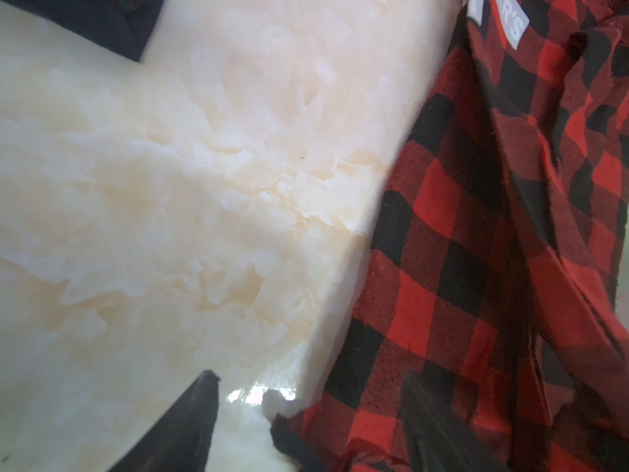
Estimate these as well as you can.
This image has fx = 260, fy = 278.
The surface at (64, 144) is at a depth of 11.5 cm.
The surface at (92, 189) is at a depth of 11.8 cm.
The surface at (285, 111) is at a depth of 15.7 cm.
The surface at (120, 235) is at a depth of 12.1 cm.
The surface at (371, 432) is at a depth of 15.1 cm.
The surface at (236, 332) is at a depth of 13.7 cm.
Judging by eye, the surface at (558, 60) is 24.2 cm from the camera.
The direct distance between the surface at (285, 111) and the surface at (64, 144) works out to 10.8 cm.
